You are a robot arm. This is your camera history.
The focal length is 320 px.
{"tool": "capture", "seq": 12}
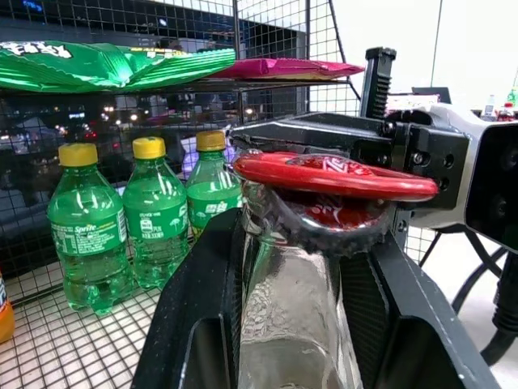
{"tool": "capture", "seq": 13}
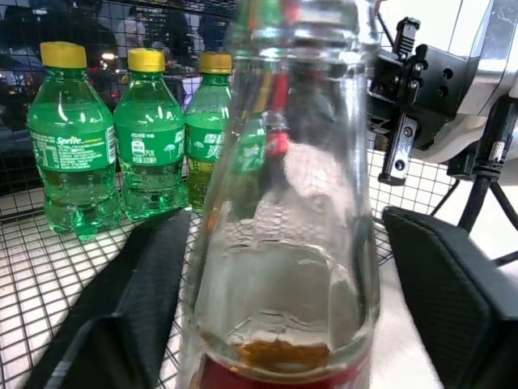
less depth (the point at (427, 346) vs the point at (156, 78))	the point at (427, 346)
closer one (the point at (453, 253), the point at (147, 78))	the point at (453, 253)
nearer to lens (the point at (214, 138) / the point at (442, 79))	the point at (442, 79)
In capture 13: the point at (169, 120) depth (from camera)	280 mm
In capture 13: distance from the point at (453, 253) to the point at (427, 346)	23 mm
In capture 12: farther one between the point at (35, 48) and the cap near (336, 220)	the point at (35, 48)
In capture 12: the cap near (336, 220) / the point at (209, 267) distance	28 mm
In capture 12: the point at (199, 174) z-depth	337 mm
